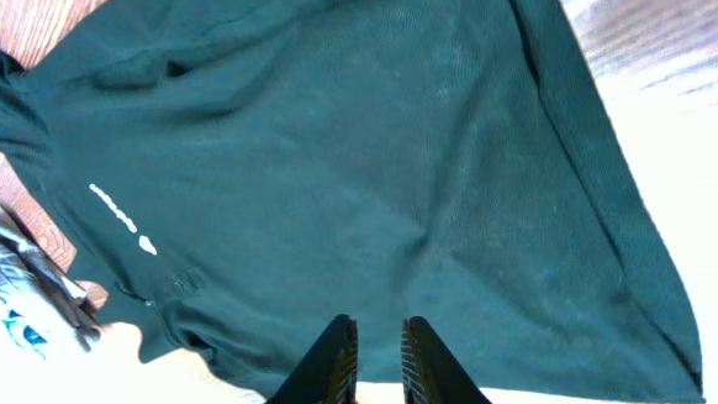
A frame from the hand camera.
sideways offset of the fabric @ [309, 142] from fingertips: left by 4.6 cm
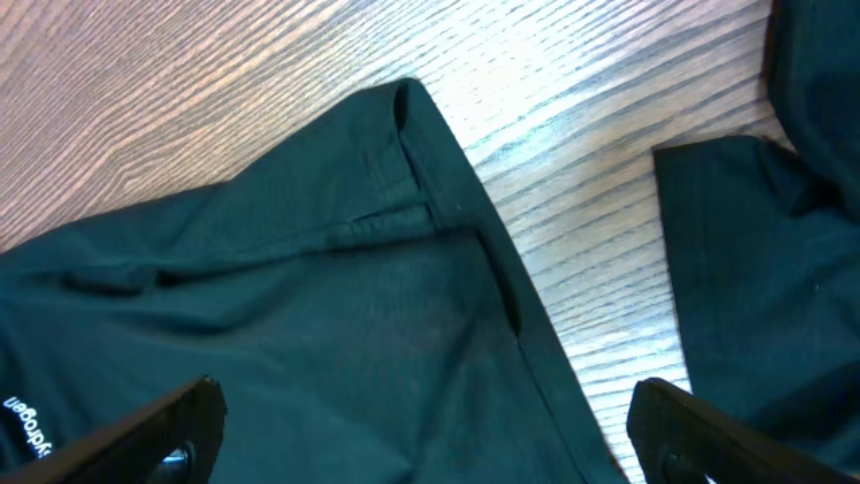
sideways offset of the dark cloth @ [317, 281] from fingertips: left by 6.6 cm
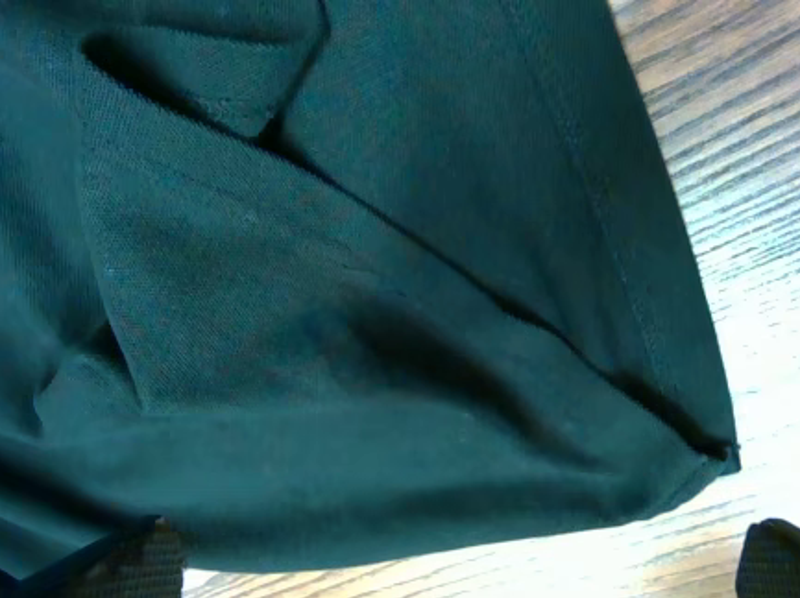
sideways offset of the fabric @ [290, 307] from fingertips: left by 5.2 cm
